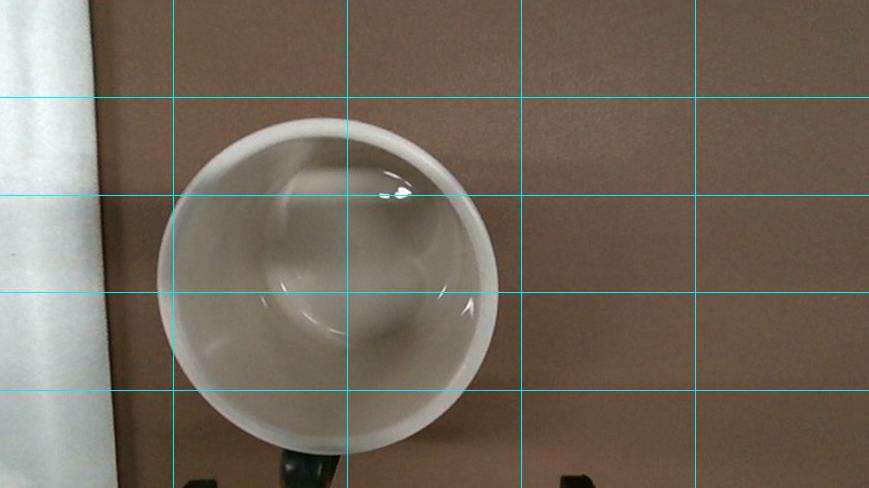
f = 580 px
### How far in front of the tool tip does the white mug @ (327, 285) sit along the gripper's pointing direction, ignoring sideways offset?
8.9 cm

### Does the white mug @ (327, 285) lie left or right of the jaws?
Left

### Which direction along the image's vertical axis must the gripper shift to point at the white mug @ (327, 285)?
Up

